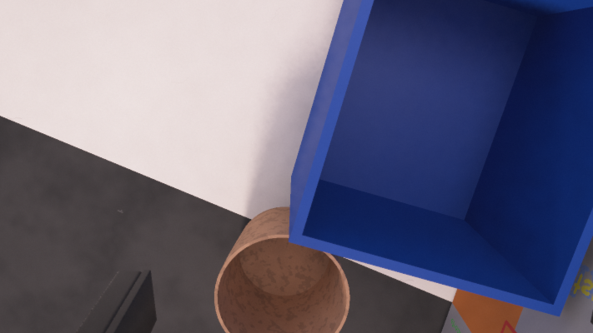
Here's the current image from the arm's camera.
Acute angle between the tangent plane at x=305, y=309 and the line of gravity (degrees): 5
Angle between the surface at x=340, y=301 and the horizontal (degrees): 86
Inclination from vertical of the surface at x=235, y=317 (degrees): 4
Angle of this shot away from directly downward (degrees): 13
